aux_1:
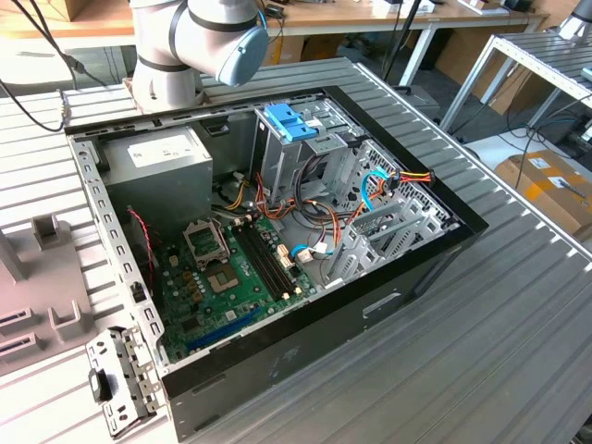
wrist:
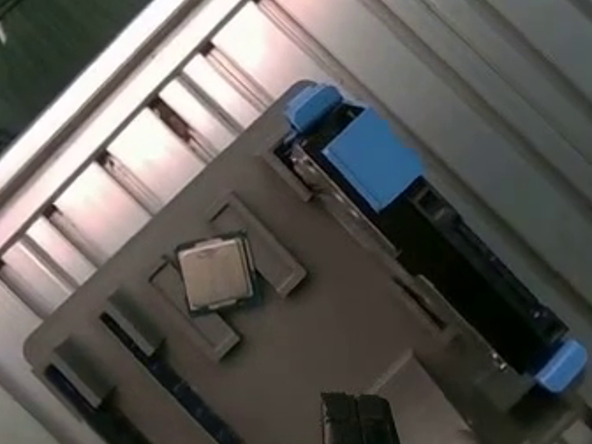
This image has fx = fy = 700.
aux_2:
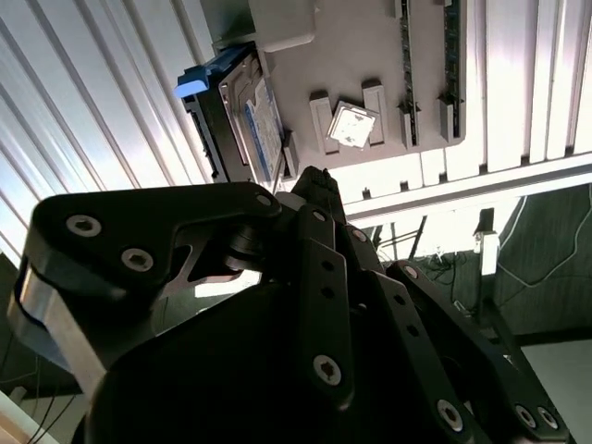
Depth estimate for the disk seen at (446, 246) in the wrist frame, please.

8.6 inches

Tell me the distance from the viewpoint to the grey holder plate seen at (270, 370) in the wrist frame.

14.5 inches

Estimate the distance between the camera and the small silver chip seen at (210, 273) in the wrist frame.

13.9 inches

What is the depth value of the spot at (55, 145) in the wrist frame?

14.6 inches

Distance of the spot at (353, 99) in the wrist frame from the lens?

14.5 inches

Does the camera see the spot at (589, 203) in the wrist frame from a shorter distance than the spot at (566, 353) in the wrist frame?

no

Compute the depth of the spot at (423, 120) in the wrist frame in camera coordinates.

14.6 inches

